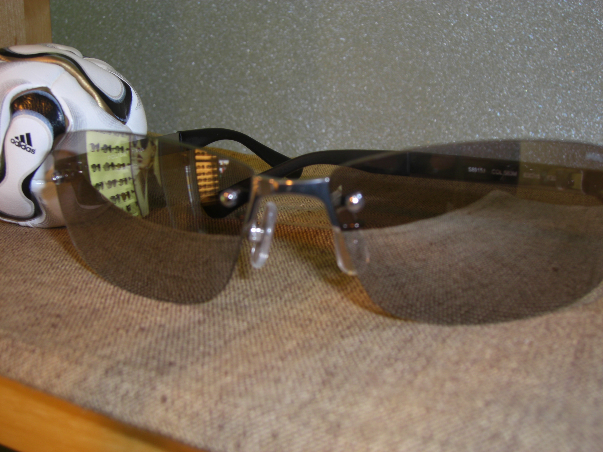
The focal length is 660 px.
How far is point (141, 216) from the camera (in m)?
0.148
